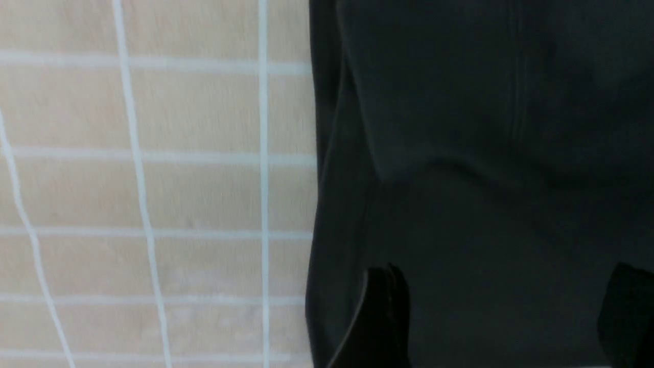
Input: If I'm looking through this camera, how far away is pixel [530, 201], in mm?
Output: 201mm.
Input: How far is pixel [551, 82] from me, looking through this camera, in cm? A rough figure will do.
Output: 18cm.
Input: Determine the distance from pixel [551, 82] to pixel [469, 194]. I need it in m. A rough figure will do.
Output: 0.05m.
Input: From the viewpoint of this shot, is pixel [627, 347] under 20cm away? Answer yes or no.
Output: Yes.
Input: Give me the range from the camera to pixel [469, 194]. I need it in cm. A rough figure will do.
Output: 20cm.
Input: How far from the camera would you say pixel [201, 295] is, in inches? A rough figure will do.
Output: 9in.
